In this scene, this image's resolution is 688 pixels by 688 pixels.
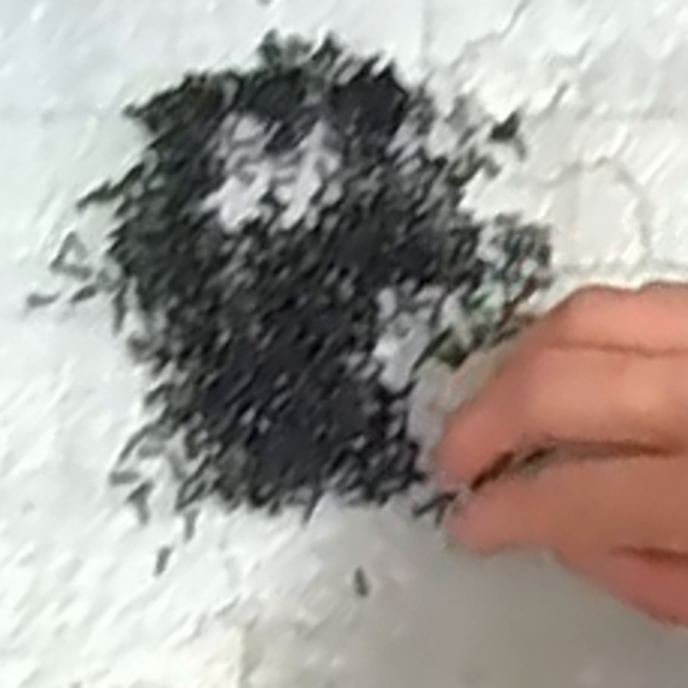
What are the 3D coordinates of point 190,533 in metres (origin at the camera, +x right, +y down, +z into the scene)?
(-0.039, 0.048, 0.443)

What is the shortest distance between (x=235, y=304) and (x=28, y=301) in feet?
0.179

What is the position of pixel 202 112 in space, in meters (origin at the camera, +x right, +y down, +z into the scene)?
(-0.038, -0.062, 0.467)

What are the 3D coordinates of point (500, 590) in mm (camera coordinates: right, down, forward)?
(39, 62, 444)

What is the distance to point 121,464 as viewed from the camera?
1.467ft

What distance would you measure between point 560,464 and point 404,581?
0.234 ft

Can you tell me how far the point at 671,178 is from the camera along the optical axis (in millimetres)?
467

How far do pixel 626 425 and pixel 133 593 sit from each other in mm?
136

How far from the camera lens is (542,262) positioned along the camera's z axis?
462 millimetres

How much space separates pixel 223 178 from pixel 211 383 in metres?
0.056

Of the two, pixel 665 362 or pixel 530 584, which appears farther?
pixel 530 584

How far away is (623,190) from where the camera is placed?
1.529 feet

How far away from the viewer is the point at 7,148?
46.3 cm

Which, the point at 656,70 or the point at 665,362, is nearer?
the point at 665,362

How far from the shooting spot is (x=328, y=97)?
18.53 inches

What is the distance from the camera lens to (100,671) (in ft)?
1.430

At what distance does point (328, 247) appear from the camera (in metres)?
0.458

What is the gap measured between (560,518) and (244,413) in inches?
3.66

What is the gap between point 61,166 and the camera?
0.462 metres

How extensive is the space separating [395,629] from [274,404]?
0.064m

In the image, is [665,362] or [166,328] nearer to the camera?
[665,362]
